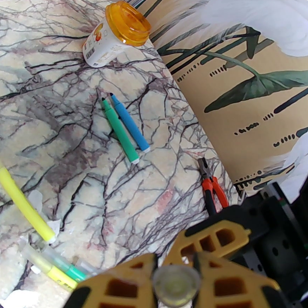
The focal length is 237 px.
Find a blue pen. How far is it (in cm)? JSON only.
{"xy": [129, 122], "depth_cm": 39.8}
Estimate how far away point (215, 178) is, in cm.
56.0
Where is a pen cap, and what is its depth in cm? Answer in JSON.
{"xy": [176, 287], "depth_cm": 6.2}
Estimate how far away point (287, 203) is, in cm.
13.7
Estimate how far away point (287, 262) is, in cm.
12.2
